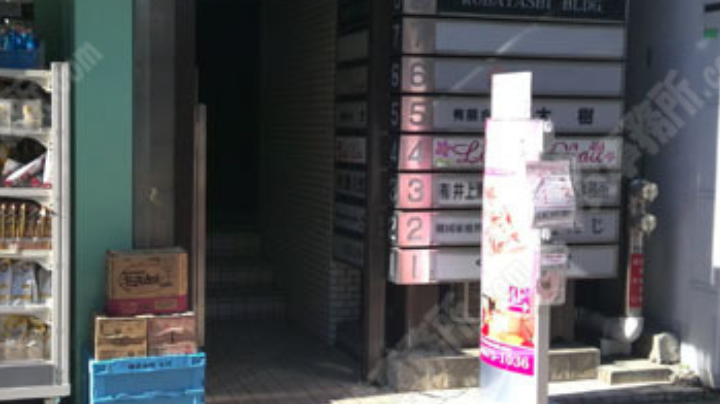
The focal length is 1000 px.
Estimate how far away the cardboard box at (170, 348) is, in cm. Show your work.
Endpoints: (149, 351), (197, 346)
Real size ≈ 23.1 cm
Size in the image = √((197 - 149)² + (351 - 346)²) = 48 px
Depth = focal length · real size / size in the image = 1000 · 23.1 / 48 = 481.2 cm
